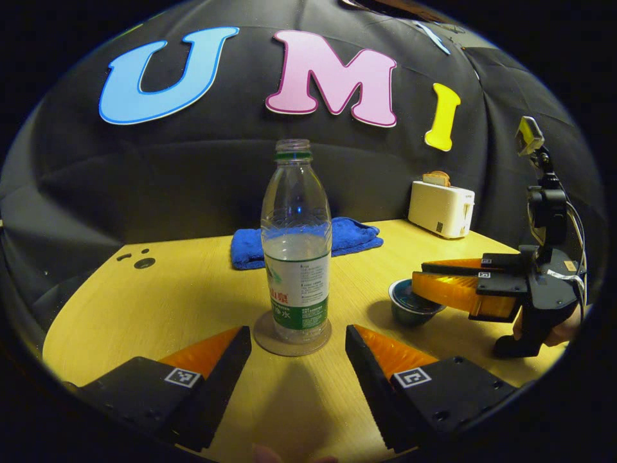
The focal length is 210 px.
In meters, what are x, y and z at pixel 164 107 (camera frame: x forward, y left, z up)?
(0.260, 0.276, 0.281)

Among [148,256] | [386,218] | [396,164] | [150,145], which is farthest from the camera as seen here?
[386,218]

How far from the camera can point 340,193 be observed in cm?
54.3

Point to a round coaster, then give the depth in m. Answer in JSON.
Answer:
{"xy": [267, 341], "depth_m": 0.197}

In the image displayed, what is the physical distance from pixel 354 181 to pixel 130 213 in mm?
592

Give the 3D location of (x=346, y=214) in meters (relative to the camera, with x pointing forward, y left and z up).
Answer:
(0.589, -0.109, 0.055)

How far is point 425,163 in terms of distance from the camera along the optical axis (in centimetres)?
58.0

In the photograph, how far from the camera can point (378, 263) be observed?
38.7cm

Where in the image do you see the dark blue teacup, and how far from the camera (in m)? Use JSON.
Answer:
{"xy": [409, 308], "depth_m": 0.192}

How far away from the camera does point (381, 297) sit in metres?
0.28

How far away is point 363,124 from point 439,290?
0.47 metres

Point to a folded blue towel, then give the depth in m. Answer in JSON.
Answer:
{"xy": [354, 235], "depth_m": 0.477}

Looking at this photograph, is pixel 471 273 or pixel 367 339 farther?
pixel 471 273

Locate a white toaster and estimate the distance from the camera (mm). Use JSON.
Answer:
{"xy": [439, 209], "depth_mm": 536}

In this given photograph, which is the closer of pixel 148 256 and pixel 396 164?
pixel 148 256

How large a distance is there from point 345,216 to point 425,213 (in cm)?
27.5

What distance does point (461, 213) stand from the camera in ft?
1.59

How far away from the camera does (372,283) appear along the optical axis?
31.9 centimetres

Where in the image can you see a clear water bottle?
(296, 257)

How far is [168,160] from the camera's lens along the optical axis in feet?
1.12

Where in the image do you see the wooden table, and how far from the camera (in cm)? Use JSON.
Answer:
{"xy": [171, 302], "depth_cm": 24.8}

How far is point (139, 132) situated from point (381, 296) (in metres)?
0.57

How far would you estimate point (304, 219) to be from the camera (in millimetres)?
149
